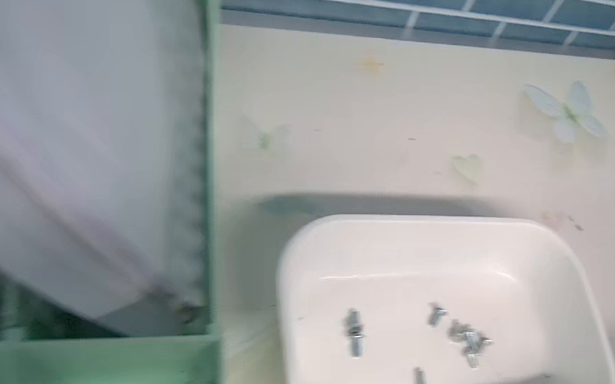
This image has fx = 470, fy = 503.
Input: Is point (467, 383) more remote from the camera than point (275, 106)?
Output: no
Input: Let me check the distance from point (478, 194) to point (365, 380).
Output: 8.4 inches
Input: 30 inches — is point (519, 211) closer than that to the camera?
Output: yes
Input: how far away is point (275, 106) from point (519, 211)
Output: 9.7 inches
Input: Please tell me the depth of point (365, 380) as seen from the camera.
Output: 12.9 inches
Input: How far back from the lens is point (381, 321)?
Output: 14.0 inches
